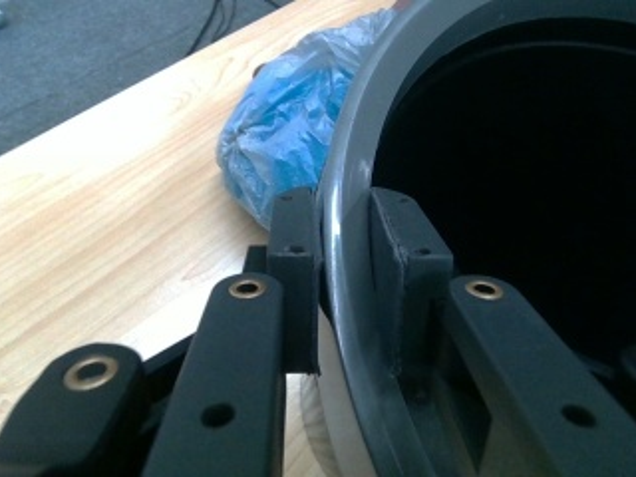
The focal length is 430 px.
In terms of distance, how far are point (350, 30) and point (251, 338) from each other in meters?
0.335

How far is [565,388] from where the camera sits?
0.055 meters

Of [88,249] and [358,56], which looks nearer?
[358,56]

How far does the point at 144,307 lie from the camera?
0.361 metres

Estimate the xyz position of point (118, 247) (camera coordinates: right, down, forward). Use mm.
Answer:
(-177, 8, 380)

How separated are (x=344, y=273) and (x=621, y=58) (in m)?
0.176

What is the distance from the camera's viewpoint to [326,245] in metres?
0.097

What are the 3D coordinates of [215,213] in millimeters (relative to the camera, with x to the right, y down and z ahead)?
(-97, -23, 408)

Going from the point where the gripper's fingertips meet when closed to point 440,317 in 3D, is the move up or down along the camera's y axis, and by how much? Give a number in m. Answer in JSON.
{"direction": "down", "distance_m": 0.019}

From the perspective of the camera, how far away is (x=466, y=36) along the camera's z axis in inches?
6.27

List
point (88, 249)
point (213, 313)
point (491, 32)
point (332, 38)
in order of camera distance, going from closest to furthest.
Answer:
point (213, 313) < point (491, 32) < point (332, 38) < point (88, 249)

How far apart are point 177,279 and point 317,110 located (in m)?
0.186

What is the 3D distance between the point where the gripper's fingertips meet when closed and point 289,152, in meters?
0.210

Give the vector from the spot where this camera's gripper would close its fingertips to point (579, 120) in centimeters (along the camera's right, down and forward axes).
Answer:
(11.6, -5.0, 9.0)

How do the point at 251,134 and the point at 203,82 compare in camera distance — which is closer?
the point at 251,134

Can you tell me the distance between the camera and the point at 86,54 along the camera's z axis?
1279 millimetres

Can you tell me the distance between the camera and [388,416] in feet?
0.266

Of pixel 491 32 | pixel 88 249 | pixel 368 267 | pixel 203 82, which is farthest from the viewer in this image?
pixel 203 82

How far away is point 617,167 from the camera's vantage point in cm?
20.4

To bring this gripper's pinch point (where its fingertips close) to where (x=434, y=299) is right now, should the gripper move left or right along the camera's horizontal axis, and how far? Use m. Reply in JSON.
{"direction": "right", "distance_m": 0.018}

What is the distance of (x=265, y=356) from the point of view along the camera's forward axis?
6.1 cm

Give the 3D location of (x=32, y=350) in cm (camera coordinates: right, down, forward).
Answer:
(-22.3, 8.8, 33.4)

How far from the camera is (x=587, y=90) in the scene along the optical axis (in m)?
0.192

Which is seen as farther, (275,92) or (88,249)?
(88,249)

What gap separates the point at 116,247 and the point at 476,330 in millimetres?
374

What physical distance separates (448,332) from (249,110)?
306 mm
